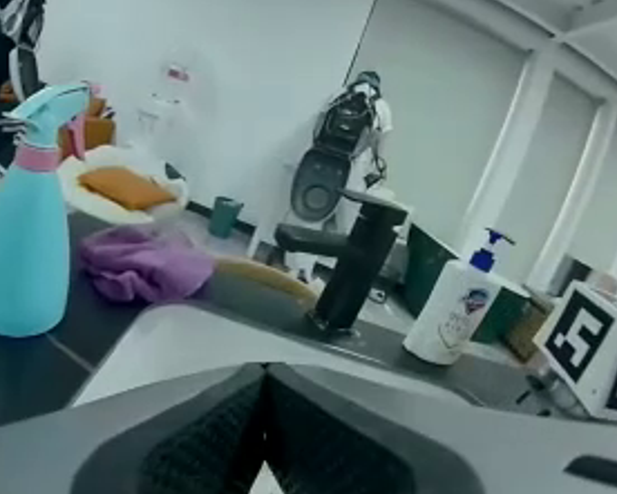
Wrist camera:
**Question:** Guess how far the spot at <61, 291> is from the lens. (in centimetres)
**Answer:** The depth is 24 centimetres.

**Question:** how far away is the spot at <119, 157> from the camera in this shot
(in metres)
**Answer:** The depth is 2.10 metres.

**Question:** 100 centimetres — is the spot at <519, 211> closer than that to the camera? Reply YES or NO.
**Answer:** NO

